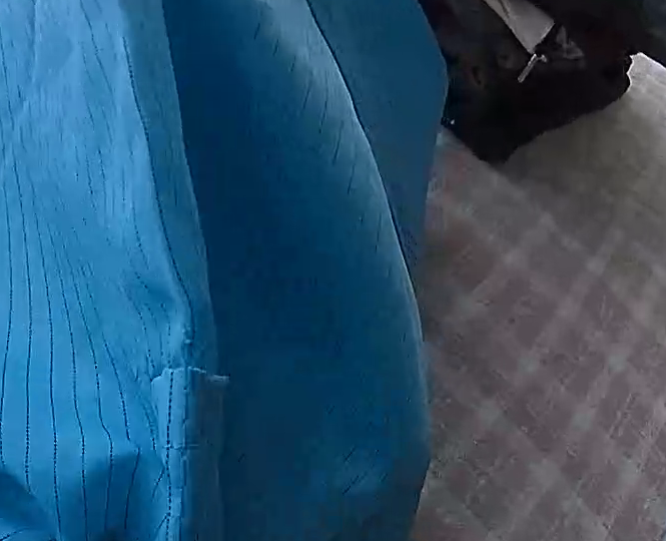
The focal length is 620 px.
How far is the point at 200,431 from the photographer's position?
0.301 ft

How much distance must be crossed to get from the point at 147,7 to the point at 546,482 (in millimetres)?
252

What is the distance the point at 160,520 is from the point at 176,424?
0.056ft

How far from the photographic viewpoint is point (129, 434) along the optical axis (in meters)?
0.096

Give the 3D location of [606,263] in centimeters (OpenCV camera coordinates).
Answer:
(17.5, -1.2, 36.6)

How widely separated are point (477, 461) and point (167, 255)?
0.205m

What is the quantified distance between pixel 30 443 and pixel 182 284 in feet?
0.132

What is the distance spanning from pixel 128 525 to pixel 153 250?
47 mm

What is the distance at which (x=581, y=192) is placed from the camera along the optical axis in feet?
1.319

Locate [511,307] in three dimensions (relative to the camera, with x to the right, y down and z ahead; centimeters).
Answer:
(9.5, 1.6, 31.8)

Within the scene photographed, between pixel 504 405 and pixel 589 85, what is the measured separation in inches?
10.25

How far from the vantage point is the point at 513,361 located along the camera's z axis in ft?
0.975

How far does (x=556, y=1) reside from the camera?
0.863 feet

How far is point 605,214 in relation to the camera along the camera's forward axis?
1.301 ft

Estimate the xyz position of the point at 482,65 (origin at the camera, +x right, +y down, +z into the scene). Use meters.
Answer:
(0.087, -0.115, 0.324)

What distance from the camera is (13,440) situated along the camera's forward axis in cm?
9.6

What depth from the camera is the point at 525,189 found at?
382 mm

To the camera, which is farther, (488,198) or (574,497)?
(488,198)

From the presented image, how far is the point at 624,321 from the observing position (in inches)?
13.46
